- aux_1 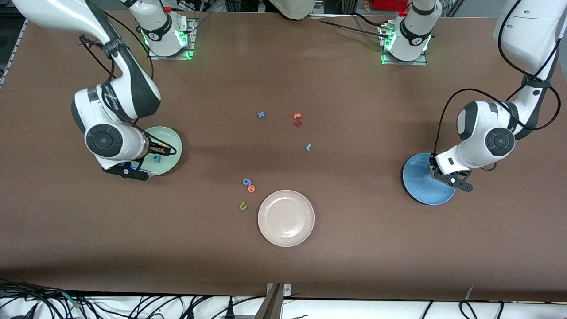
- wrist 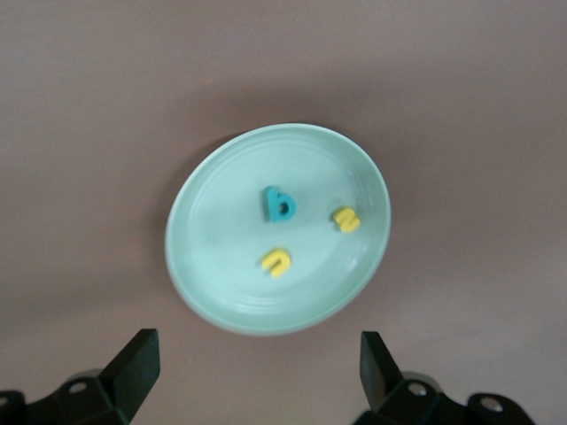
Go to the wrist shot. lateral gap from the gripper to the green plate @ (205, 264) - left 2.3 in
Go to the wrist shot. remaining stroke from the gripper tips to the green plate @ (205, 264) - 5.5 in
